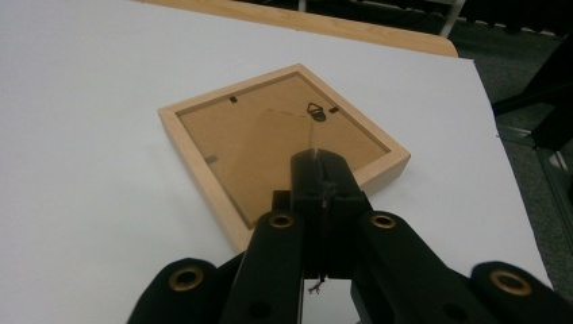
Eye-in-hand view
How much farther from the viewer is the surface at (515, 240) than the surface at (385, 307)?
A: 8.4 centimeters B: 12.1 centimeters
B

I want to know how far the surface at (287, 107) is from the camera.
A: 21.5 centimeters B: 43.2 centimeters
A

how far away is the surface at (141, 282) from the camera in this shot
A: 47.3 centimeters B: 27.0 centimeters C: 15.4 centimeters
C

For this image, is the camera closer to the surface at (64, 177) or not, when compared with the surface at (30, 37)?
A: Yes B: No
A

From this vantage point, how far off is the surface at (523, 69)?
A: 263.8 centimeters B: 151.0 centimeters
B

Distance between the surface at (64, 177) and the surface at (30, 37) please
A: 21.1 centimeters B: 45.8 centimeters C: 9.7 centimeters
A

